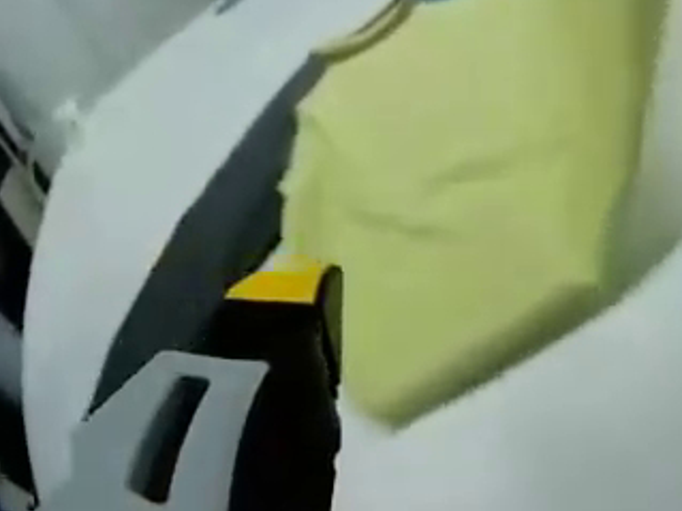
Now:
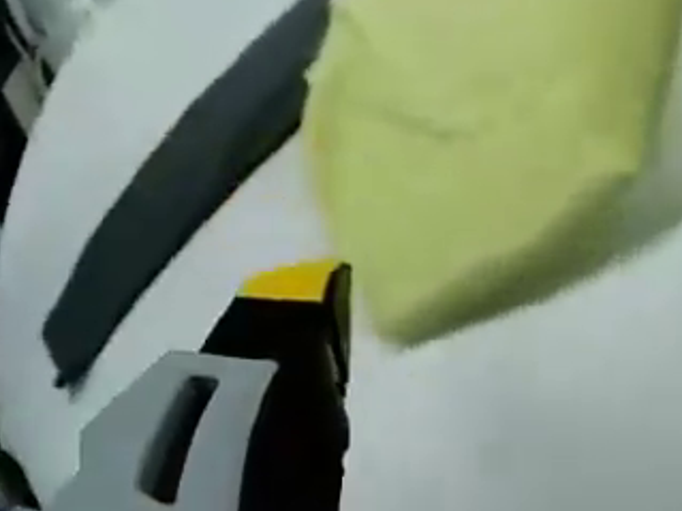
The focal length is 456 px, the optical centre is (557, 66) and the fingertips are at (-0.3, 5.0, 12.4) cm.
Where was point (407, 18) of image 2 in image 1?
[370, 116]
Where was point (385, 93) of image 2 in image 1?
[359, 193]
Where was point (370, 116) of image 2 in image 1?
[347, 219]
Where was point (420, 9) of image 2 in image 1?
[380, 106]
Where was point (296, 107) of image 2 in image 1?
[275, 220]
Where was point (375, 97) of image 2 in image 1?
[350, 199]
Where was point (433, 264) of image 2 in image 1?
[418, 352]
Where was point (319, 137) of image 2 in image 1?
[300, 247]
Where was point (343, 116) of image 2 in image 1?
[322, 222]
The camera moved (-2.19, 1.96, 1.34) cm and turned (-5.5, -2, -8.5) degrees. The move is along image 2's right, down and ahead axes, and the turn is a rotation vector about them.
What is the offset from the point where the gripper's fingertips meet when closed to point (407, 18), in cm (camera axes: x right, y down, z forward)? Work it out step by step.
Same point in image 1: (370, 116)
Lens distortion: too large to triangulate
Depth by eye ≈ 30.8 cm
Right of the camera ≈ -10.6 cm
Down from the camera ≈ -3.4 cm
From the fingertips = (right, down, depth) - fingertips = (-10.6, -3.4, 30.8) - (-0.3, 5.0, 12.4) = (-10.3, -8.4, 18.4) cm
Between the fingers? no
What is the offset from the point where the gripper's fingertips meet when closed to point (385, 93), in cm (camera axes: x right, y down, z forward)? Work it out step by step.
Same point in image 1: (359, 193)
Lens distortion: too large to triangulate
Depth by eye ≈ 24.8 cm
Right of the camera ≈ -9.8 cm
Down from the camera ≈ 1.5 cm
From the fingertips = (right, down, depth) - fingertips = (-9.8, 1.5, 24.8) - (-0.3, 5.0, 12.4) = (-9.5, -3.5, 12.4) cm
Between the fingers? no
